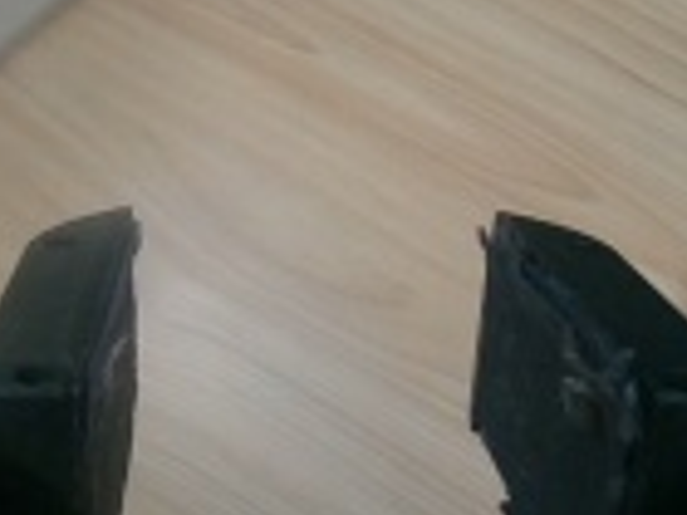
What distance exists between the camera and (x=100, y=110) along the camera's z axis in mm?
327

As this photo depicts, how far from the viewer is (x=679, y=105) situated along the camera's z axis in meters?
0.35

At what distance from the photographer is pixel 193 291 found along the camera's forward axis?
296 millimetres

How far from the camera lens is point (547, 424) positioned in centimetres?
9.1

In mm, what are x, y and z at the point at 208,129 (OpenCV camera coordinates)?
(-43, -40, 327)

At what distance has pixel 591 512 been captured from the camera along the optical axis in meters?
0.08

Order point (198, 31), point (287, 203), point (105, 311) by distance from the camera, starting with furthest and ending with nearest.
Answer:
point (198, 31) → point (287, 203) → point (105, 311)

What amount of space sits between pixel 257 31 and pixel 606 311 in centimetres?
27.8

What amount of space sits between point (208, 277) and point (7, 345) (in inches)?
8.70

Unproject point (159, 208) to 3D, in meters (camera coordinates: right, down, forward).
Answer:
(-0.055, -0.015, 0.310)

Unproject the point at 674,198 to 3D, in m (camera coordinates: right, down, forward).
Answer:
(0.095, -0.017, 0.327)

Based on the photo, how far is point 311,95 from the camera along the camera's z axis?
1.107 ft

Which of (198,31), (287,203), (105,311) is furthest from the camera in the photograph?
(198,31)

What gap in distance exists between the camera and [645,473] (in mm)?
77

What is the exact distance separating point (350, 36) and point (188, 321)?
0.12m

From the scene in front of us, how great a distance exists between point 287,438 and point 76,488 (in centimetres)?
20.4

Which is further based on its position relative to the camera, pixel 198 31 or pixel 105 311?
pixel 198 31

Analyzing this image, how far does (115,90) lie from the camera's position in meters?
0.33

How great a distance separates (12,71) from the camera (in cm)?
33.2

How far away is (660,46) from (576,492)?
11.76 inches

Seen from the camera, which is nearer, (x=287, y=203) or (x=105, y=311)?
(x=105, y=311)
